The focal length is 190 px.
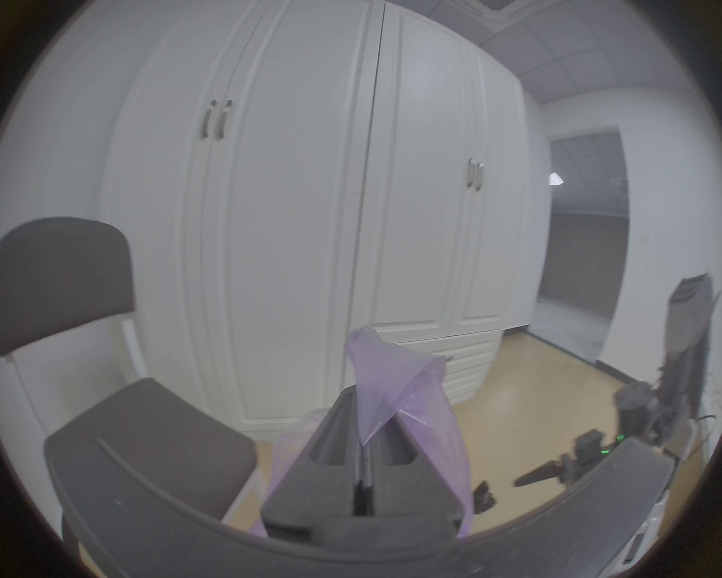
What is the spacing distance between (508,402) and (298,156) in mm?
1484

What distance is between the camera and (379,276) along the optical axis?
1.808 ft

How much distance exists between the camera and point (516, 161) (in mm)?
604

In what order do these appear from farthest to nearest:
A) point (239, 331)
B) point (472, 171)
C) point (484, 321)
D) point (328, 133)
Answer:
point (484, 321) → point (472, 171) → point (239, 331) → point (328, 133)

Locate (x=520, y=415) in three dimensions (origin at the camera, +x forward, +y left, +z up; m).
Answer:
(0.757, -0.874, -0.689)

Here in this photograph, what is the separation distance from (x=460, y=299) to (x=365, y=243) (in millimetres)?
423

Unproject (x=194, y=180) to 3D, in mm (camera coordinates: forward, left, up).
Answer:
(339, 398, 263)

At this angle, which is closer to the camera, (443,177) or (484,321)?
(443,177)

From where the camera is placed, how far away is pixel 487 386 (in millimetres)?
1027

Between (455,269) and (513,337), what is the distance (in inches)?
74.72

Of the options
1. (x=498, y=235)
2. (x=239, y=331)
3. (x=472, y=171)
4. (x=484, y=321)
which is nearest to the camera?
(x=239, y=331)

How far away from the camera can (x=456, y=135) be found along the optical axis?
50.2 cm

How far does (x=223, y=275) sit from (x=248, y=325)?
0.146 m

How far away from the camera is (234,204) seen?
0.389m

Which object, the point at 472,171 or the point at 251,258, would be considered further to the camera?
the point at 472,171

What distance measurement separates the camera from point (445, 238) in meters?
0.586

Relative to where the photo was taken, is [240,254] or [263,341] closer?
[240,254]

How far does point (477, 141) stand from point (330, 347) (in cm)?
86.8

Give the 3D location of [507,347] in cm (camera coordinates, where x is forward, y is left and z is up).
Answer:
(156.7, -142.4, -55.9)

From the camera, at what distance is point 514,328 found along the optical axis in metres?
1.863

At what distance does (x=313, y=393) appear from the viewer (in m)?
0.586

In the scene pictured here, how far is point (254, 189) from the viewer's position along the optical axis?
1.294 feet

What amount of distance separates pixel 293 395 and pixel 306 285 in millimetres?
370
